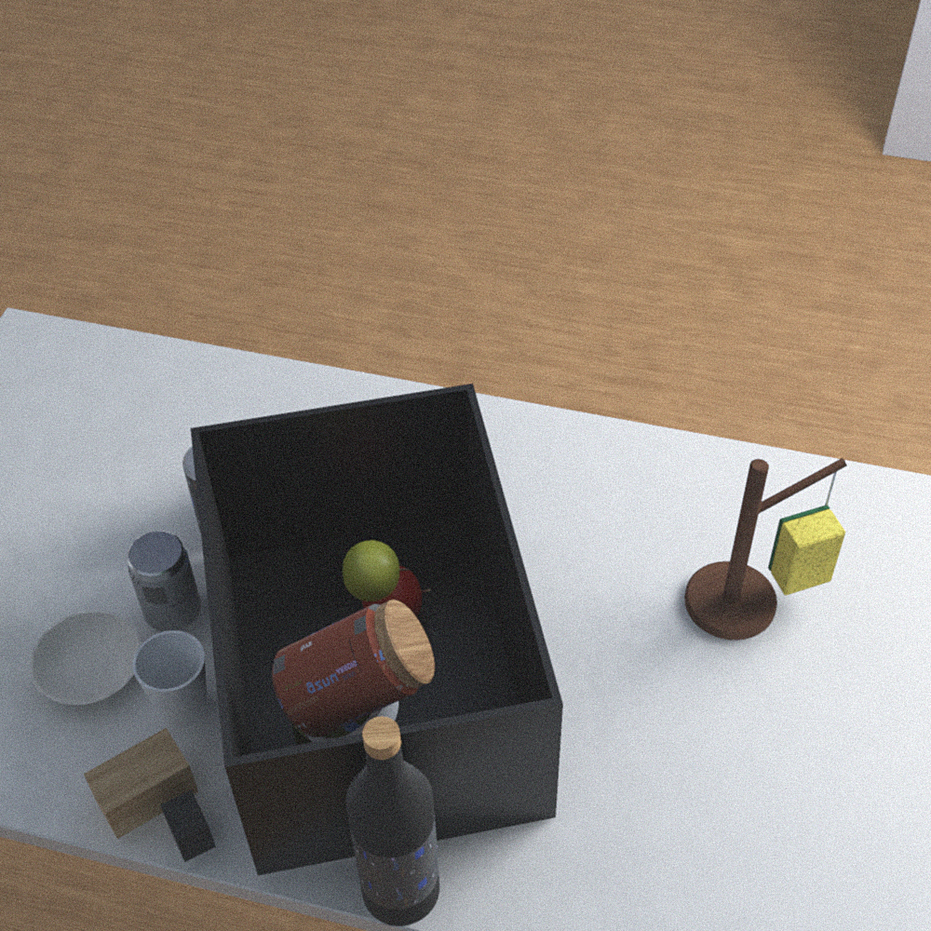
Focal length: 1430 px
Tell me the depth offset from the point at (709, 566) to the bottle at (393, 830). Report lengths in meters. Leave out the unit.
-0.39
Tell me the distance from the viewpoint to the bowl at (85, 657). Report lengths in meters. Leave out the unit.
1.56
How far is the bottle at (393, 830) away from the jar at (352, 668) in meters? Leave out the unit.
0.15
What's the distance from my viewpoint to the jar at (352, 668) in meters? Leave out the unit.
1.27
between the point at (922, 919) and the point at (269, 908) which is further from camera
point at (269, 908)
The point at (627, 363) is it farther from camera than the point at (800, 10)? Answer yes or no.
No.
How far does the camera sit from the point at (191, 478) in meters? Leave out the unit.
1.58
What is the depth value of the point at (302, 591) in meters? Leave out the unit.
1.61
